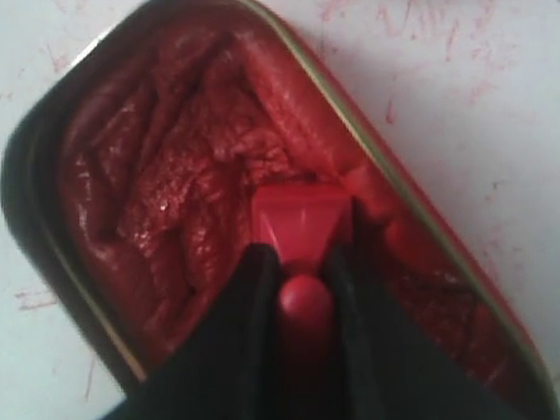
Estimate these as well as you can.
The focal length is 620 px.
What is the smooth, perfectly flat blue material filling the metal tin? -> The material in the tin is red and wrinkled, not smooth and blue.
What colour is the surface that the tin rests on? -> The surface is white.
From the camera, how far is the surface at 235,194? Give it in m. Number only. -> 0.139
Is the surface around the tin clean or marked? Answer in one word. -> Marked
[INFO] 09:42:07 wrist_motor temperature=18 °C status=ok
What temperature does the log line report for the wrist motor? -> 18 °C
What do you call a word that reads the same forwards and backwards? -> Such a word is called a palindrome.
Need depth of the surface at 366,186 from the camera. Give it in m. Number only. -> 0.129
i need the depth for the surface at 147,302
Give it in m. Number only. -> 0.145
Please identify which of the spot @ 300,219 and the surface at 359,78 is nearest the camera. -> spot @ 300,219
